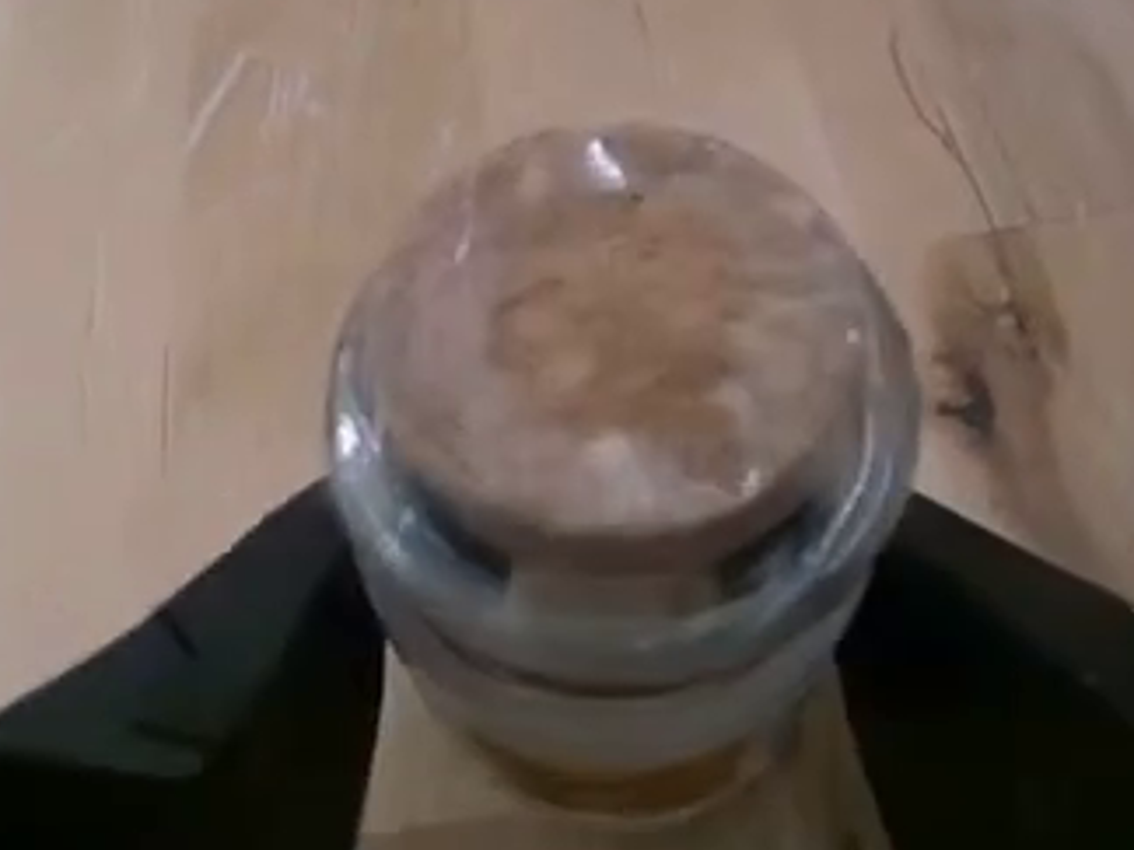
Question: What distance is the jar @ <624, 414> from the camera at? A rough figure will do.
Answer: The z-distance from the camera to the jar @ <624, 414> is 3 inches.

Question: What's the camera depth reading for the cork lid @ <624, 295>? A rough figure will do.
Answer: The z-distance from the camera to the cork lid @ <624, 295> is 3 inches.

